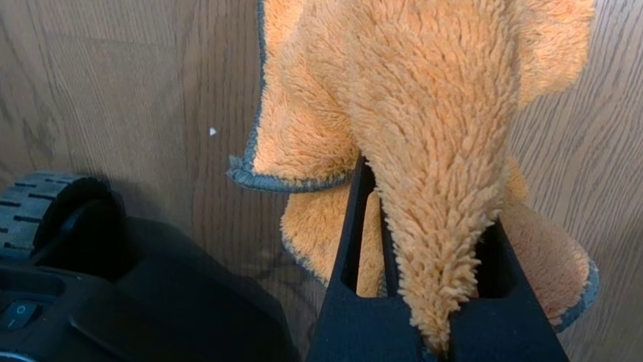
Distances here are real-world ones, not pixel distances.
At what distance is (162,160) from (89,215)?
8.7 cm

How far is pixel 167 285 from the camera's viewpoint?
485mm

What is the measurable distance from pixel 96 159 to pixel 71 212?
7.8 cm

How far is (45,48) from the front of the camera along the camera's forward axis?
0.48m

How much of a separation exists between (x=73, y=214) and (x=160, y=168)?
93 mm

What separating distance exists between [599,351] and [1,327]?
607mm

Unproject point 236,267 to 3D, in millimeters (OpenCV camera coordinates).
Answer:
(-99, 101, 575)

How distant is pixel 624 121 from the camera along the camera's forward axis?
1.389ft

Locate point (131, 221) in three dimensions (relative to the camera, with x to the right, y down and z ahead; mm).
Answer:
(-215, 45, 567)

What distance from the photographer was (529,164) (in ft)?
1.50

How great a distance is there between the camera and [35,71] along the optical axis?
49.7 cm

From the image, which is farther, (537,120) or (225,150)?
(225,150)

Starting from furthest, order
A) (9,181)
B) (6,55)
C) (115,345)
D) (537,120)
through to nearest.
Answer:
(9,181) → (6,55) → (537,120) → (115,345)

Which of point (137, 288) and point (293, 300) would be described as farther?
point (293, 300)

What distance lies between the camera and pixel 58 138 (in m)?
0.53

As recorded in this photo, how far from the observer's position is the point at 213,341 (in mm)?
459

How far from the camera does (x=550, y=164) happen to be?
1.492ft
